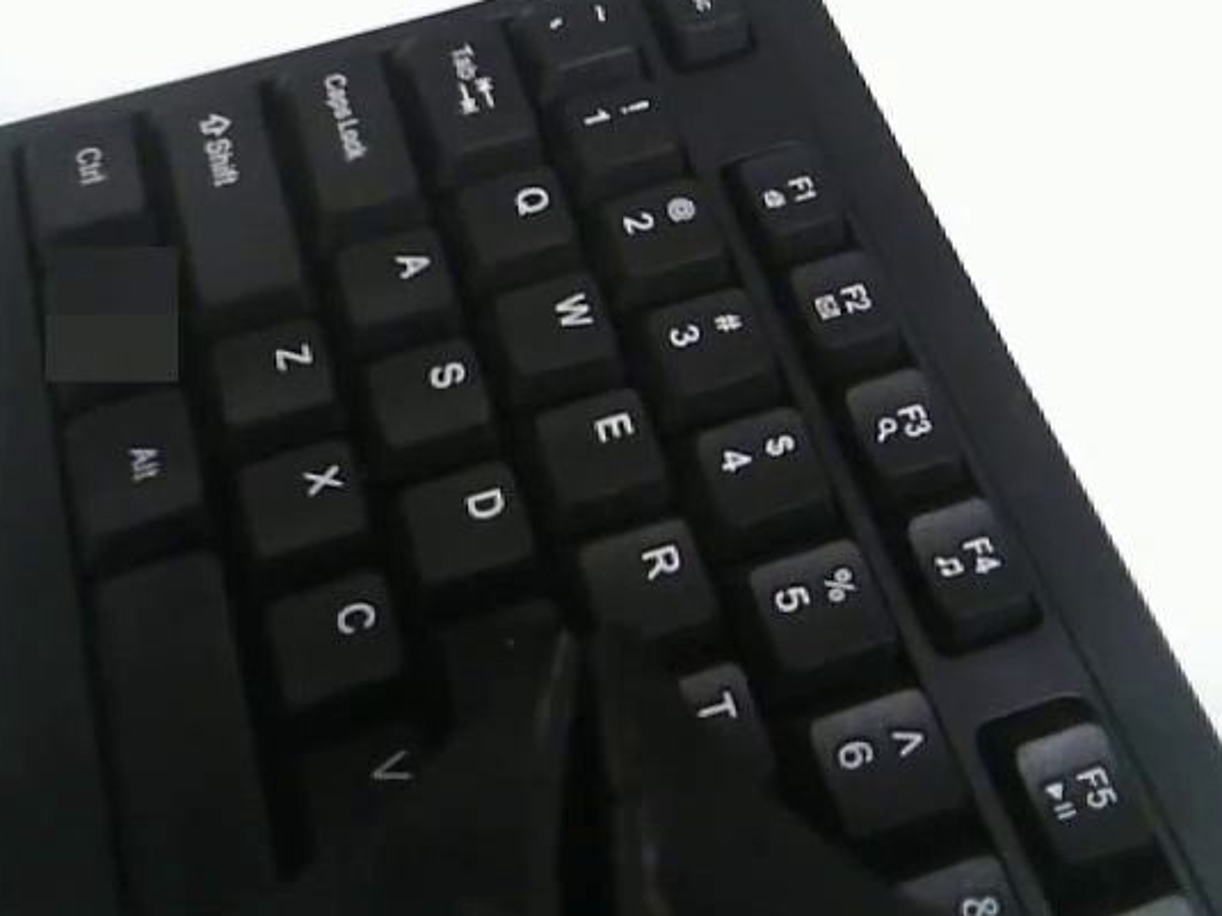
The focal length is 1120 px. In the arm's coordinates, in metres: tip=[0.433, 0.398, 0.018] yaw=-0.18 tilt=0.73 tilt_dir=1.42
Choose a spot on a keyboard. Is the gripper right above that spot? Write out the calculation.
Keyboard: at (382, 350)
Spot straight below the gripper: (580, 775)
Offset right in the image ≈ -0.026 m
Offset up in the image ≈ 0.055 m
Image right, in the arm's axes = (cos(yaw), sin(yaw)) = (cos(-0.18), sin(-0.18)) = (0.984, -0.179)
Image up, in the arm's axes = (-sin(yaw), cos(yaw)) = (0.179, 0.984)
Move = offset right * image right + offset up * image up = -0.026 * (0.984, -0.179) + 0.055 * (0.179, 0.984) = (-0.016, 0.059) m
New position = tip + move = (0.433, 0.398) + (-0.016, 0.059) = (0.417, 0.457) m
Length of the move = sqrt((-0.016)^2 + 0.059^2) = 0.061 m
Lined up (within 0.02 m)? 0.061 >= 0.02, so no
